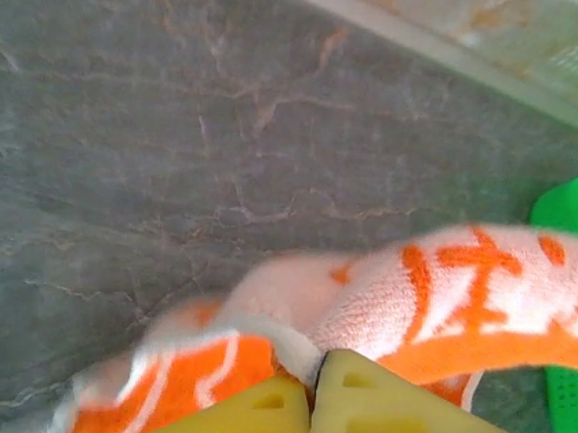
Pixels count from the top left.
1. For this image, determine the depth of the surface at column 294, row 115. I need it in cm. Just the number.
33.8
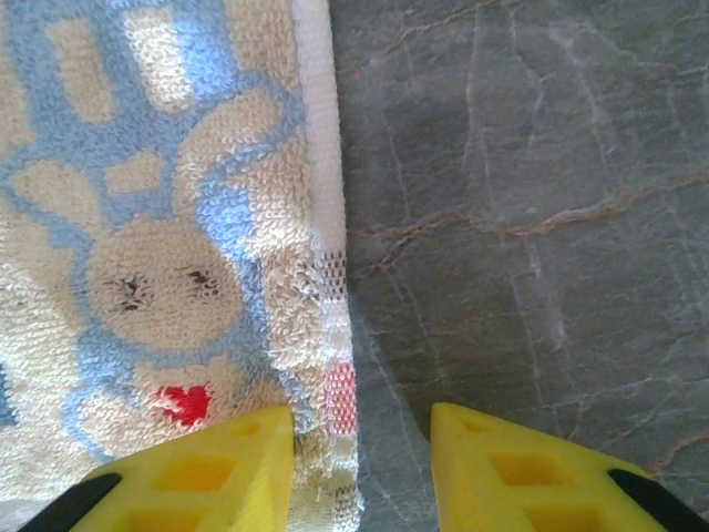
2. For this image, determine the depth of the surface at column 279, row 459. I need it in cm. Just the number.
8.0
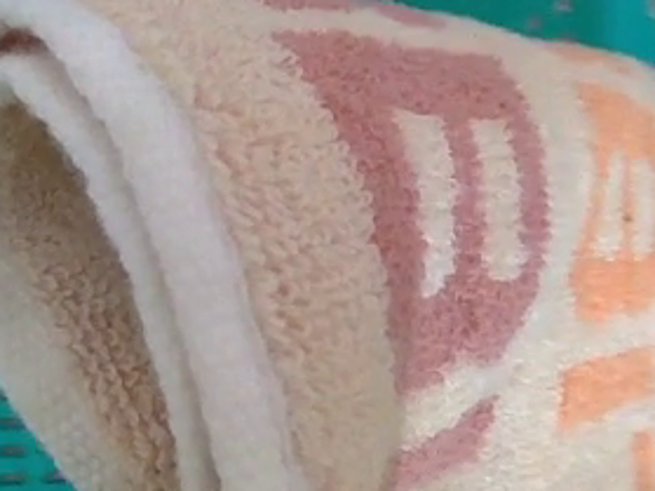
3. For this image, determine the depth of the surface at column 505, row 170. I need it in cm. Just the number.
11.4
